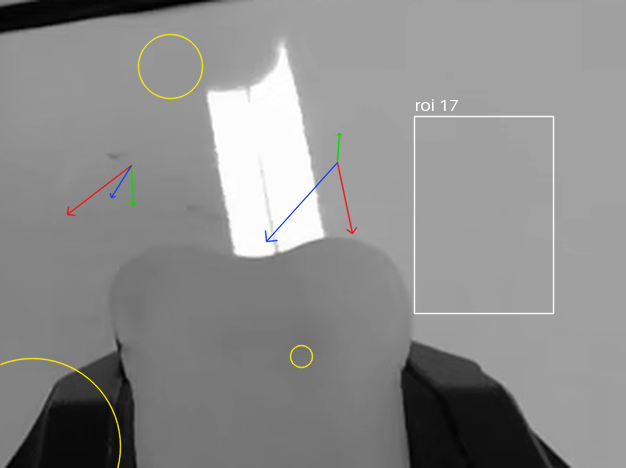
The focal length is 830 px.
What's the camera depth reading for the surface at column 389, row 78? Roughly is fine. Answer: I'd estimate 14 centimetres.
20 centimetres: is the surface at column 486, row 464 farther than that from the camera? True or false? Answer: false
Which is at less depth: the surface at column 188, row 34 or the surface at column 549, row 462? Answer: Looks like the surface at column 549, row 462.
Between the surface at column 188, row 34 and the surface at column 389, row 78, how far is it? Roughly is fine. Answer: About 3 centimetres apart.
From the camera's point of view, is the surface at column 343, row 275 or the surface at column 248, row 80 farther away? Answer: The surface at column 248, row 80 is farther.
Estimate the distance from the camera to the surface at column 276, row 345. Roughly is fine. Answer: The depth is 9 centimetres.
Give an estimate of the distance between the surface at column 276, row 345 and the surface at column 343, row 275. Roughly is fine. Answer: Close to 1 centimetre.
